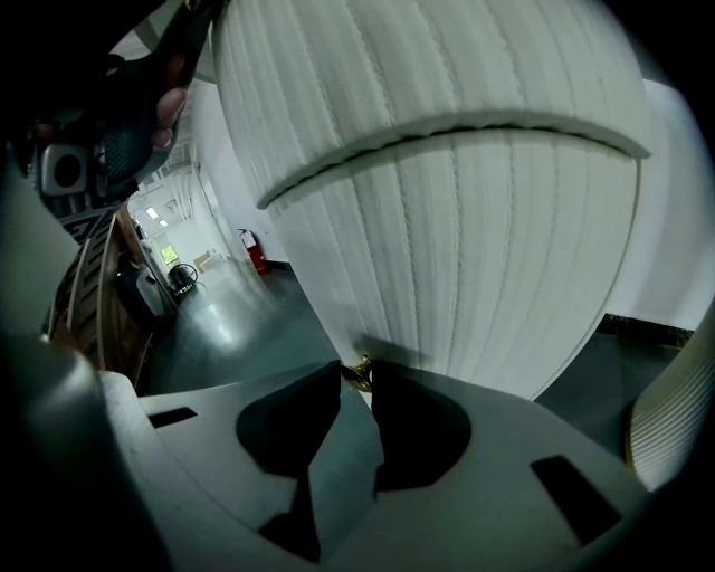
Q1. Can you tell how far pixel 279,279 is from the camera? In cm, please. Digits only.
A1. 140.1

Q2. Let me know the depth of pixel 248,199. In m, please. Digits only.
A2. 1.279

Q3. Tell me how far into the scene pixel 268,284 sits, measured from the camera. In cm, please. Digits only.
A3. 138.5

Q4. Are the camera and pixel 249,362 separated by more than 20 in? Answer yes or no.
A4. yes

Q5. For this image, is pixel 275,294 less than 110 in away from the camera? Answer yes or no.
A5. yes

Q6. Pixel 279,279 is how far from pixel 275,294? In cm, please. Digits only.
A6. 26.0

